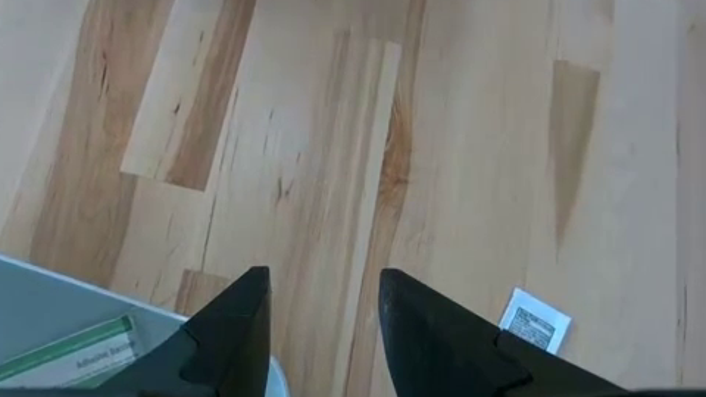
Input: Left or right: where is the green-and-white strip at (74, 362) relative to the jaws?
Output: The answer is left.
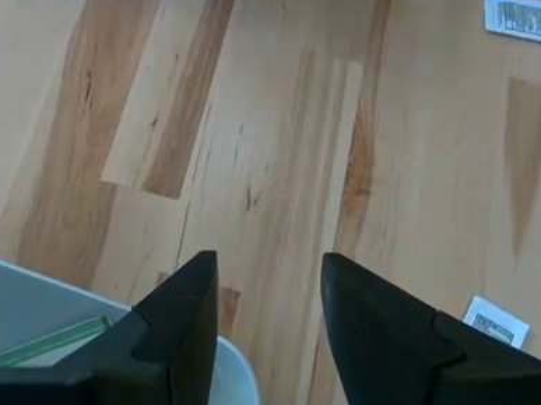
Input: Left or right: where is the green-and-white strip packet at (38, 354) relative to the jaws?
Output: The answer is left.
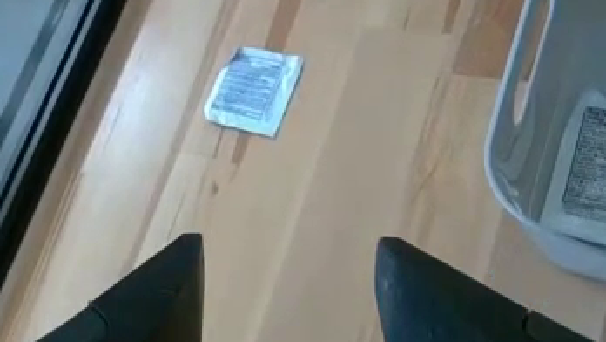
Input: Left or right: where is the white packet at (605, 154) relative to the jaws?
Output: The answer is right.
